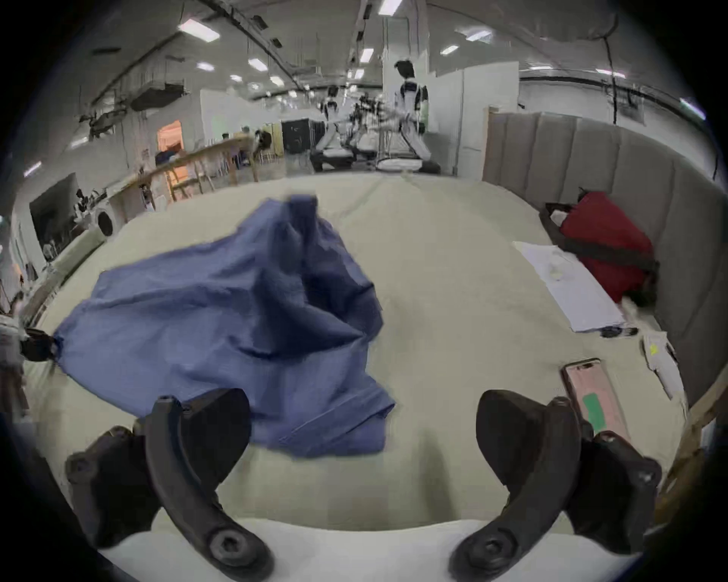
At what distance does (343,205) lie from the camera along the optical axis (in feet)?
1.506

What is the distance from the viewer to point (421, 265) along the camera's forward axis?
27.1 cm

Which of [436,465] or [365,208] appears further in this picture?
[365,208]

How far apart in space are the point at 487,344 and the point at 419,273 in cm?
11.9

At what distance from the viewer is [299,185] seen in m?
0.661

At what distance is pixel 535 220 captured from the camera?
425 mm

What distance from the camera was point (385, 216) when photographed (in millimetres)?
401

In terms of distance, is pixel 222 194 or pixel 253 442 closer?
pixel 253 442

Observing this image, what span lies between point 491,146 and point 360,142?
410.5cm

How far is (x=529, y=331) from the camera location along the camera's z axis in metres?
0.185

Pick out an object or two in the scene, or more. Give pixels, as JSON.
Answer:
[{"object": "red bag", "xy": [602, 244]}, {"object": "phone", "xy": [593, 395]}]

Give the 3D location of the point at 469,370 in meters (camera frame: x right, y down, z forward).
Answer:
(0.088, 0.066, 0.158)

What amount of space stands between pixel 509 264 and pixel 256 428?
36.3 cm

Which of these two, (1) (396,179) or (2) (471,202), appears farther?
(1) (396,179)

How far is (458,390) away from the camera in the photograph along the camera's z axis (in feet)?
0.480

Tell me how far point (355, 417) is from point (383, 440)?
0.024 m

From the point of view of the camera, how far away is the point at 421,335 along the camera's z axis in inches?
7.38

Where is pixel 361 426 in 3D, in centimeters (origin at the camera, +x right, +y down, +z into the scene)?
(-0.2, 8.8, 12.2)
